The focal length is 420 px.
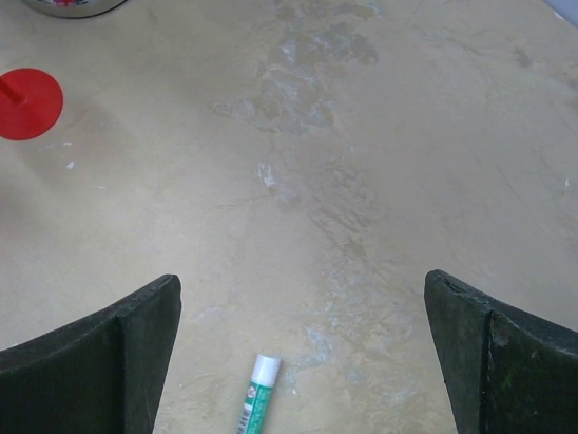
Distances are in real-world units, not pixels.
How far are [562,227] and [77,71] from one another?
48.9cm

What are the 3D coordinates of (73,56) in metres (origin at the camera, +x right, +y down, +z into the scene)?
(-0.213, -0.159, 0.419)

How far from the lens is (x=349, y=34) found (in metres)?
0.42

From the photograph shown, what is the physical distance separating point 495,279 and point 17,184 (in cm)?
44.5

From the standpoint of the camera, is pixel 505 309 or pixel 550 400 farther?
pixel 505 309

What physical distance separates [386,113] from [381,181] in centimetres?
7.0

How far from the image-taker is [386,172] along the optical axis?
0.39m

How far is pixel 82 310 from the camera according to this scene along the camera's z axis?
0.36m

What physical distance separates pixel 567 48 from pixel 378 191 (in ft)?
0.85

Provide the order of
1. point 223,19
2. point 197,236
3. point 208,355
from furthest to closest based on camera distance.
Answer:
1. point 223,19
2. point 197,236
3. point 208,355

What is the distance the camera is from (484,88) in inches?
16.17

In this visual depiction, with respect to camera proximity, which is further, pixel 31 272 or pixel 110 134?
pixel 110 134

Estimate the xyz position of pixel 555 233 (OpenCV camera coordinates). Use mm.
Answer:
(248, 16, 374)

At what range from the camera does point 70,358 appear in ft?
0.27

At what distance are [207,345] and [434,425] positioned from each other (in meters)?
0.20

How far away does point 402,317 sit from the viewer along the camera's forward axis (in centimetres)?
35.6

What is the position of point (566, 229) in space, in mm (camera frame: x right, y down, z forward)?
(260, 12, 375)

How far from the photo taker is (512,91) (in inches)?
16.14

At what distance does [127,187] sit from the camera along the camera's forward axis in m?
0.39

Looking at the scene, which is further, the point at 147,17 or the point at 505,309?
the point at 147,17

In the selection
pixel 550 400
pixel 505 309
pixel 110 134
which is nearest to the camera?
pixel 550 400

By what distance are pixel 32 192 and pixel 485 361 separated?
408mm

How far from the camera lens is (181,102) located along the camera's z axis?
407 millimetres
